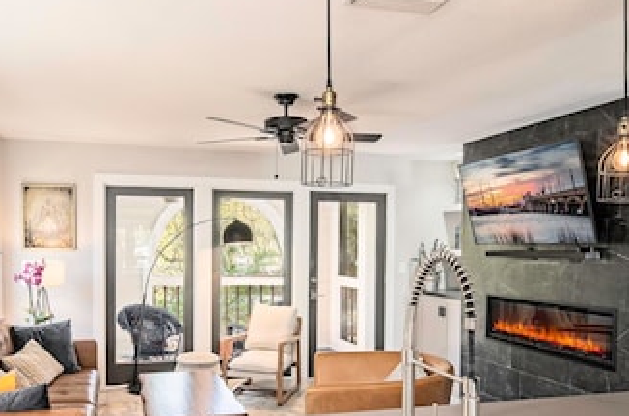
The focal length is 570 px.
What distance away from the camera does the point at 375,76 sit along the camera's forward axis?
367cm

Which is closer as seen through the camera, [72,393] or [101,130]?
[72,393]

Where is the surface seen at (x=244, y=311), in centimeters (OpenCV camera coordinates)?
(-78, 113, 609)

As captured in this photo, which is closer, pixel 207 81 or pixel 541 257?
pixel 207 81

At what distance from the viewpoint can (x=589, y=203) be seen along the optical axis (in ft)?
14.3

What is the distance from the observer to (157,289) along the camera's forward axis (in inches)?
228

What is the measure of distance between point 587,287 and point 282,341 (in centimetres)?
246

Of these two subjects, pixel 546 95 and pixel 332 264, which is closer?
pixel 546 95

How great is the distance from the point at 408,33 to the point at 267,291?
149 inches

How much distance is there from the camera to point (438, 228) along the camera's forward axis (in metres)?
6.98

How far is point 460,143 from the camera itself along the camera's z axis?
19.7ft

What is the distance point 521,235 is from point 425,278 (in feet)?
12.8

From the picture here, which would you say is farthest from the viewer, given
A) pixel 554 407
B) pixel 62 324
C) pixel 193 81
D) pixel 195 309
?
pixel 195 309

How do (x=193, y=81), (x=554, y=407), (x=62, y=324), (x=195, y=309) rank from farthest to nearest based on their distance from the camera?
(x=195, y=309) > (x=62, y=324) > (x=193, y=81) > (x=554, y=407)

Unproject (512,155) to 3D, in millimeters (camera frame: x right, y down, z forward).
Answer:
(1590, -413, 5015)

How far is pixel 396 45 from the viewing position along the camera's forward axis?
3124 millimetres

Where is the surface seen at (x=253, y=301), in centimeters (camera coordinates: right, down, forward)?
(-68, 103, 613)

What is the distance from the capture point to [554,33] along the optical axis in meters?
3.03

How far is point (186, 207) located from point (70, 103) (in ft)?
6.76

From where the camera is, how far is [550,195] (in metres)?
4.69

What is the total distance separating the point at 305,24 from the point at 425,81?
1.29 meters

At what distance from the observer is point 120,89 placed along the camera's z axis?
3768 millimetres

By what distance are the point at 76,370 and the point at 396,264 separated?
12.1ft
